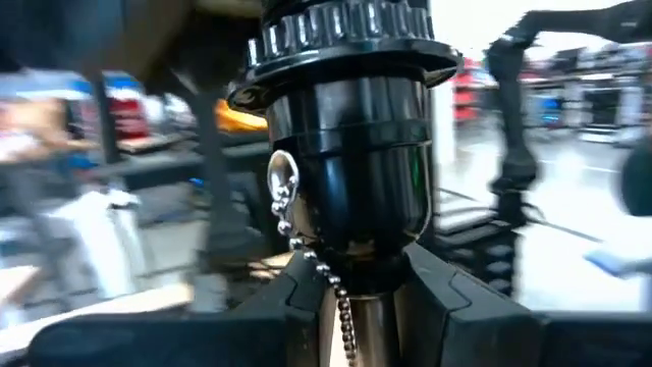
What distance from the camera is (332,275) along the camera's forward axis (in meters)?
0.08

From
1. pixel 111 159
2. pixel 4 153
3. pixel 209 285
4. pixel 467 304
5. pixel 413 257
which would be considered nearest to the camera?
pixel 467 304

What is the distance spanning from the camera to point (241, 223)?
1.621ft

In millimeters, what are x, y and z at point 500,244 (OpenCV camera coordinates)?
(368, 124, 702)

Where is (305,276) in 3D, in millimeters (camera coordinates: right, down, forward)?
(-5, 20, 73)

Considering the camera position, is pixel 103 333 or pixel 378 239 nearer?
pixel 103 333

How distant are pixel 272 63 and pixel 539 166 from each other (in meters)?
0.79

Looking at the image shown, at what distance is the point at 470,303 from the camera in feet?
0.20

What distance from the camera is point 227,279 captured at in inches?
20.68

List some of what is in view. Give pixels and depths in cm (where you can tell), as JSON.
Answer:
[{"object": "metal stem", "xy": [362, 316], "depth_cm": 8.3}, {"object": "black socket", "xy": [351, 153], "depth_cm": 7.5}, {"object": "pull chain", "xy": [326, 275]}]

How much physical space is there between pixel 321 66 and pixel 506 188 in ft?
2.50

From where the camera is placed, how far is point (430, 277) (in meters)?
0.07

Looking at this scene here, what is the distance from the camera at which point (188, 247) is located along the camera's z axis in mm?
2594

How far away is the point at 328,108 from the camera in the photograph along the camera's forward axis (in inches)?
2.96

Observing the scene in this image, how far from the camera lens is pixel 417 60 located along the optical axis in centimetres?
7.6

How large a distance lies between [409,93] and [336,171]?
0.03m

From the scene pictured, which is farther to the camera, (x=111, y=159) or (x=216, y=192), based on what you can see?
(x=111, y=159)
